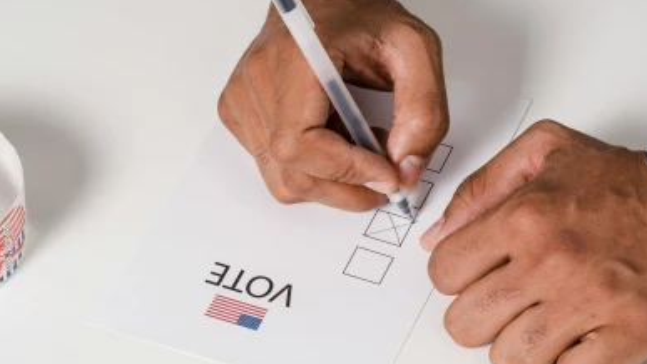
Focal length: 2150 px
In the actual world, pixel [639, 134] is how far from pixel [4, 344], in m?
roughly 0.324 m
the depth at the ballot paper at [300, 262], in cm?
roughly 100.1 cm
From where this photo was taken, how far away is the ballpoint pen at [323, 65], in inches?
roughly 39.1 in
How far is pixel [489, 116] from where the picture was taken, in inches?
roughly 41.9 in
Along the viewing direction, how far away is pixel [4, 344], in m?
roughly 0.970 m
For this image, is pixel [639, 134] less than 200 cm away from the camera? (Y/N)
Y
